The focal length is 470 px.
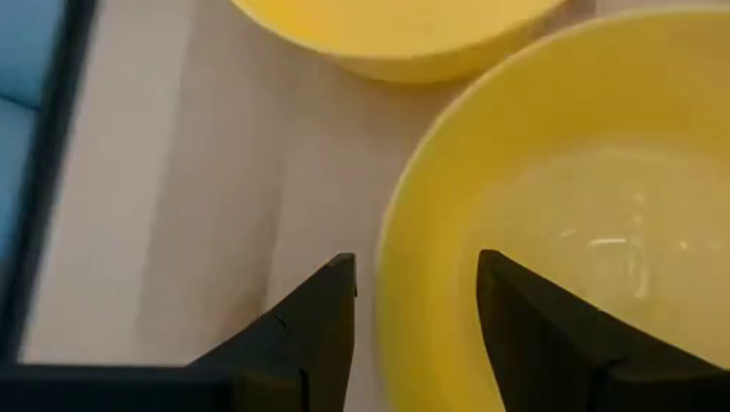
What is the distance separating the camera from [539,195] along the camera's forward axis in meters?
0.13

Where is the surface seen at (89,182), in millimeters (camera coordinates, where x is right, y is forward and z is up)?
(-101, 171, 9)

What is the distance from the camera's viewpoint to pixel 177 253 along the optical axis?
15.9cm

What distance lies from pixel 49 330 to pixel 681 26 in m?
0.21

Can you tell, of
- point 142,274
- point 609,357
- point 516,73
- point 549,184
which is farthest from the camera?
point 142,274

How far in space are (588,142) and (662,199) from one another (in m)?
0.03

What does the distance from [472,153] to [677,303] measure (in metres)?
0.07

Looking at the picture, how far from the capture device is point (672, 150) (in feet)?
0.39

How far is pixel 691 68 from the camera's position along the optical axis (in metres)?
0.10

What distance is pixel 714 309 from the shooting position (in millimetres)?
120

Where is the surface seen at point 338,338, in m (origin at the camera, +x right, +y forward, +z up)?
(-0.004, 0.079, -0.022)

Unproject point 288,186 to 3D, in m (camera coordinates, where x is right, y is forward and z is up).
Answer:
(-0.025, 0.153, 0.006)

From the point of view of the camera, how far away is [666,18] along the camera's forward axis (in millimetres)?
92

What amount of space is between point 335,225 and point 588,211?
0.240 ft

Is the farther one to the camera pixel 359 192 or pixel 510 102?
pixel 359 192

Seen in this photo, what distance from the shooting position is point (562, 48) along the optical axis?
0.10m

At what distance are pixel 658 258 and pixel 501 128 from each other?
0.06m

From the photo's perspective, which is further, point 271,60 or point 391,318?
point 271,60

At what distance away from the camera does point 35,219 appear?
0.571 ft

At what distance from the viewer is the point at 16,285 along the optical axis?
0.562 ft

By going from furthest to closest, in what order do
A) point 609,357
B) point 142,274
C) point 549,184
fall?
point 142,274 → point 549,184 → point 609,357

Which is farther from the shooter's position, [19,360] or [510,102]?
[19,360]

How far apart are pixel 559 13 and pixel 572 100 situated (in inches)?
1.74
